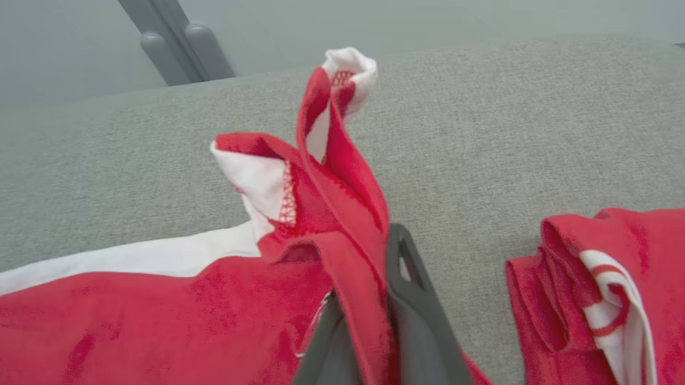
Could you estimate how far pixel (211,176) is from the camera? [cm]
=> 24.1 cm
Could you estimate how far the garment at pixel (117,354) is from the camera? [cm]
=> 16.2 cm
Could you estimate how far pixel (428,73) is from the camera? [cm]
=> 28.0 cm
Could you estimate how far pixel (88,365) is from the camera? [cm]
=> 16.1 cm
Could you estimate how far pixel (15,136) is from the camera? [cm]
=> 29.4 cm
